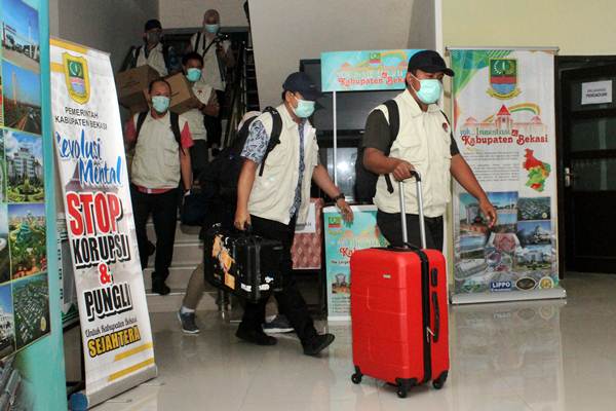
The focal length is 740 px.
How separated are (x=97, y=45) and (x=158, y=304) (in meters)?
3.49

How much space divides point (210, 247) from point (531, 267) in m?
2.99

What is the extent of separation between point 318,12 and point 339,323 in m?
2.99

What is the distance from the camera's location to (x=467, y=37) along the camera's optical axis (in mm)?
6270

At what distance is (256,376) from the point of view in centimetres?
380

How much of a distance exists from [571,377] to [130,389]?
2131mm

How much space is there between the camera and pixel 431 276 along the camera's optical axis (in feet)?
10.6

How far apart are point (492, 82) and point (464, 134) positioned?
0.47 metres

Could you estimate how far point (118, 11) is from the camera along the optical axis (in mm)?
9023

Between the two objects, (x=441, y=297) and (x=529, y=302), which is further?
(x=529, y=302)

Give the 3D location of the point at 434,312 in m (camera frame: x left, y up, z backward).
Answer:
(-0.56, -0.47, -3.24)

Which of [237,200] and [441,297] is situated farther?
[237,200]

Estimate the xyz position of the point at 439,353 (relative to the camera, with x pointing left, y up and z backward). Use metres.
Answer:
(-0.59, -0.67, -3.31)

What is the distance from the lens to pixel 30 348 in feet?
7.88

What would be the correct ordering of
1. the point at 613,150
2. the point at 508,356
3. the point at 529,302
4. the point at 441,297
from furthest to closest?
the point at 613,150 → the point at 529,302 → the point at 508,356 → the point at 441,297

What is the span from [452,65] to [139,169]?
8.43 ft

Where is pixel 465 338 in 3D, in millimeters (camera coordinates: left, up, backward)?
(-963, -812, -4492)

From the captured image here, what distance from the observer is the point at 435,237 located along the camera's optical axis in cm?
364

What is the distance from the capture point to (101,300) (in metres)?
3.41

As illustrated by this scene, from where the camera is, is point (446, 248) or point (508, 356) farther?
point (446, 248)

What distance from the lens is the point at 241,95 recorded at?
771cm

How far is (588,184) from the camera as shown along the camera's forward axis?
7.55 meters

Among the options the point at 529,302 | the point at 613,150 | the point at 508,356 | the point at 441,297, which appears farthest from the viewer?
the point at 613,150
